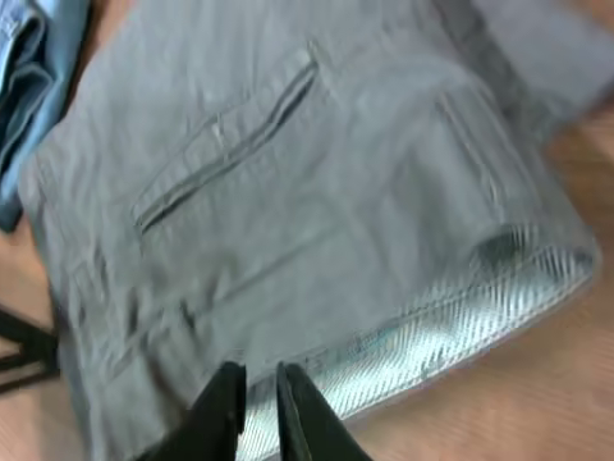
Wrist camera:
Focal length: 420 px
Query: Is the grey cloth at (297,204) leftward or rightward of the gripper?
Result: right
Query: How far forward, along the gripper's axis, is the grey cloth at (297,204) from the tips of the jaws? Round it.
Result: ~5 in
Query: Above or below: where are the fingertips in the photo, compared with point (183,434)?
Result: above
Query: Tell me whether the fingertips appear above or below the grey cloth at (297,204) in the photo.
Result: below
